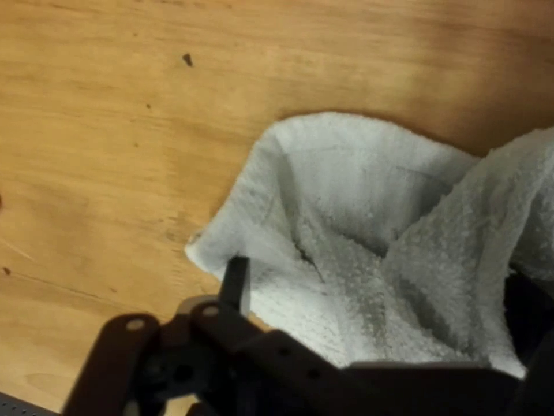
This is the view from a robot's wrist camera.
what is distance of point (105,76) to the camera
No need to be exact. approximately 18 centimeters
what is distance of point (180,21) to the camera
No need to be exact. approximately 15 centimeters
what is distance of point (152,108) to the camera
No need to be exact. approximately 18 centimeters
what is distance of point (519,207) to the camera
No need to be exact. approximately 13 centimeters
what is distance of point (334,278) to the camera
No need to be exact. approximately 16 centimeters
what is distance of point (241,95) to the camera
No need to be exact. approximately 16 centimeters
